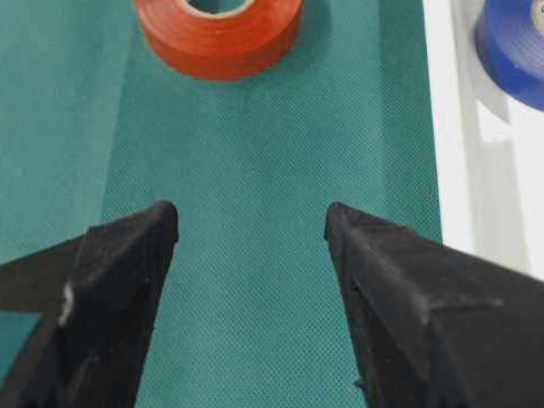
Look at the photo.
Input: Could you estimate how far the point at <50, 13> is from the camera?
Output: Looks like 33.1cm.
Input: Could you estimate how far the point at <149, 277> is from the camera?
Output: Looks like 13.0cm.
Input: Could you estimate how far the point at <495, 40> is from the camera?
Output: Looks like 29.9cm.
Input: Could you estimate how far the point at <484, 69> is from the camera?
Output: Looks like 31.4cm.
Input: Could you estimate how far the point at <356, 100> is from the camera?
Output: Looks like 31.0cm.
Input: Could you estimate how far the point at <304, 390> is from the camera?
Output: Looks like 26.1cm.
